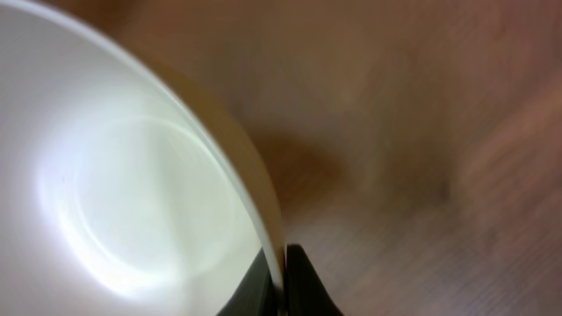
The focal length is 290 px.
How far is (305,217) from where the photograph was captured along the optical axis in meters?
0.284

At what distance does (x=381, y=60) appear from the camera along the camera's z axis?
271 mm

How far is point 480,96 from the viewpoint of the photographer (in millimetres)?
251

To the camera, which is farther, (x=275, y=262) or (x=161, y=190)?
(x=161, y=190)

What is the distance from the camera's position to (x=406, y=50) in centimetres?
26.7

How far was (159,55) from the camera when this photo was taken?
326 mm

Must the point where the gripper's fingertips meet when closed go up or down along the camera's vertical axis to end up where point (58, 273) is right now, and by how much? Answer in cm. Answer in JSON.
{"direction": "down", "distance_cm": 3.1}

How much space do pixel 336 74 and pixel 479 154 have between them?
14.8cm

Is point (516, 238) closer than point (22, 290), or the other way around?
point (22, 290)

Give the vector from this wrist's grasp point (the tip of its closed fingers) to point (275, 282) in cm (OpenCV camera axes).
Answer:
(-0.1, -0.3, -2.2)

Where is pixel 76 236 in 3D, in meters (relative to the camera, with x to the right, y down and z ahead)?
(-0.116, 0.046, 0.162)

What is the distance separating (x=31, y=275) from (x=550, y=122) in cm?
38.6

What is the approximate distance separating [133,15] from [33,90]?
0.772 ft

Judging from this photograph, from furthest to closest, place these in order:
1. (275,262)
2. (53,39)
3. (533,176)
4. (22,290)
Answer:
(533,176) > (22,290) > (53,39) > (275,262)

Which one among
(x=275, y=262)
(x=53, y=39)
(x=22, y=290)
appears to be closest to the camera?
(x=275, y=262)

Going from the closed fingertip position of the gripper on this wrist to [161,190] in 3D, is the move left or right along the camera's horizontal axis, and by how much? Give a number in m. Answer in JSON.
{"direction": "left", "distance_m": 0.063}

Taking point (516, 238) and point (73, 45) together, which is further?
point (516, 238)

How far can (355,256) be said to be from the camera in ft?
0.892

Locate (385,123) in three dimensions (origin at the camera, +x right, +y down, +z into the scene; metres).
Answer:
(0.101, -0.032, 0.269)

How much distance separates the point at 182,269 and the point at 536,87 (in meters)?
0.313

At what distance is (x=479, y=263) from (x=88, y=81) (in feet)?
1.046

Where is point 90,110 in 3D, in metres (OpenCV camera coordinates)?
(-0.095, -0.024, 0.143)

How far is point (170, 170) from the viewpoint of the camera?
0.150 m

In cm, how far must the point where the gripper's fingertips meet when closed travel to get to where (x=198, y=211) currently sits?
7.0

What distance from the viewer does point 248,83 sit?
11.85 inches

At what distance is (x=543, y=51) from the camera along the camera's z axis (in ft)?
0.792

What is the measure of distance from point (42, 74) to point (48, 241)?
9.2 centimetres
